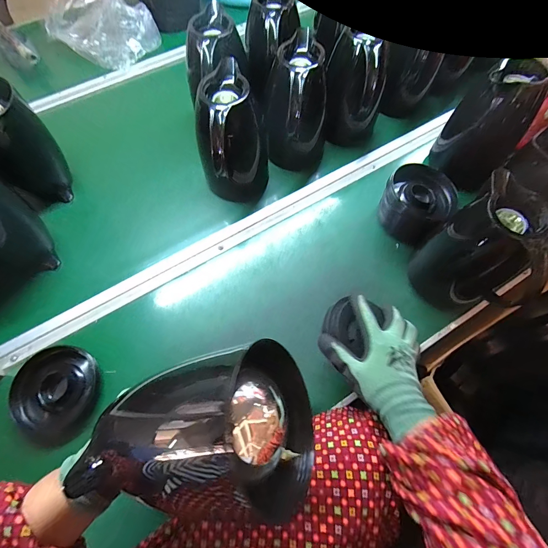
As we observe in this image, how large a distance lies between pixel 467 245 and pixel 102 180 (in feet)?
2.184

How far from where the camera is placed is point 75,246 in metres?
0.588

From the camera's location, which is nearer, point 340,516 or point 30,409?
point 340,516

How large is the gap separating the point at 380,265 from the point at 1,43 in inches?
41.36

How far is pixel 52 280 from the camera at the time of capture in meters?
0.563

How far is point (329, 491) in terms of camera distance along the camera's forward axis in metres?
0.332

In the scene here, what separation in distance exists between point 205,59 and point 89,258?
1.349 feet

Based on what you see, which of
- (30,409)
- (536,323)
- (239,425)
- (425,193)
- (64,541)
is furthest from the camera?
(536,323)

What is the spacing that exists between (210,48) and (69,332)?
53.2 centimetres

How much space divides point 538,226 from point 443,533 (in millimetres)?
357

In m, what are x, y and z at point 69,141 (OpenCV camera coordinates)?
(-0.410, -0.265, 0.618)

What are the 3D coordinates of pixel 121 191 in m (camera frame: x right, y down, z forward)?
(-0.309, -0.167, 0.624)

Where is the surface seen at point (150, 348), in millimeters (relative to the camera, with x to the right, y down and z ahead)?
(-207, 124, 516)

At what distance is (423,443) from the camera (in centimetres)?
30.1

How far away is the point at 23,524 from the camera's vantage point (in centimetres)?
26.0

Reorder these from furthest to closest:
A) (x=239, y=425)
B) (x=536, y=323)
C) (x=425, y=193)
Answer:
1. (x=536, y=323)
2. (x=425, y=193)
3. (x=239, y=425)

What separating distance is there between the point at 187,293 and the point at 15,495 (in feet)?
1.068

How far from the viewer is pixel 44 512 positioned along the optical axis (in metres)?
0.272

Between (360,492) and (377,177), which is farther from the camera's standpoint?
(377,177)

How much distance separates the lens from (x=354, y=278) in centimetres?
56.8

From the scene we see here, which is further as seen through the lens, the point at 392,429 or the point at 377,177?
the point at 377,177

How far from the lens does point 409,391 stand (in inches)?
14.20

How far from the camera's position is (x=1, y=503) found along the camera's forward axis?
26.6 cm
